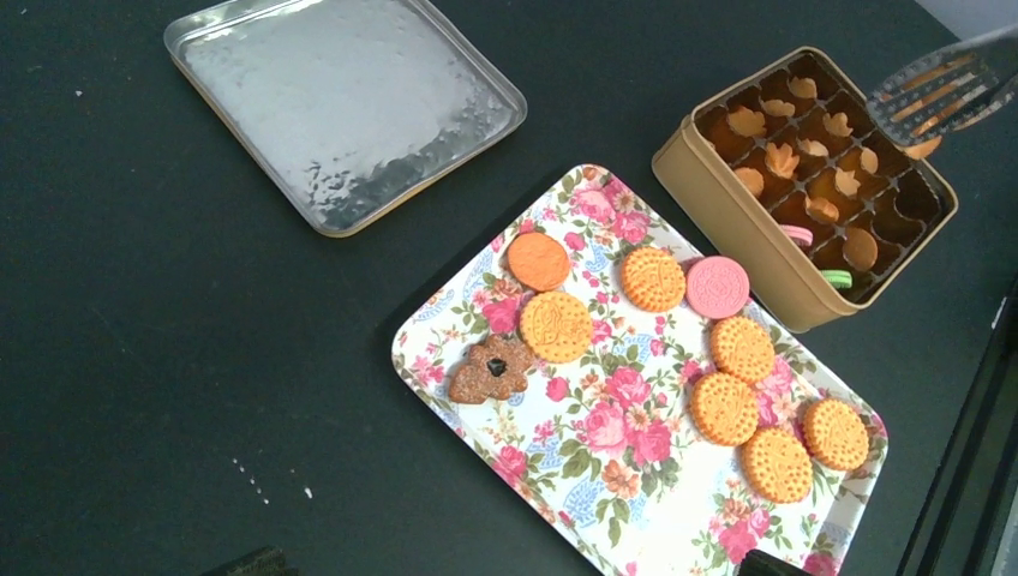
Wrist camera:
Question: To be horizontally centred in the wrist-camera photo, does the cookie tin located at (351, 89) need to move right or left?
[A] left
[B] right
Answer: B

Question: Which way, left or right, should the cookie tin located at (351, 89) be dragged across the image to reach the orange swirl cookie located at (652, 270)?
[A] left
[B] right
Answer: B

Question: If the fingers spread to 4 inches, is the pink cookie located at (716, 279) too wide for them?
[A] No
[B] Yes
Answer: A

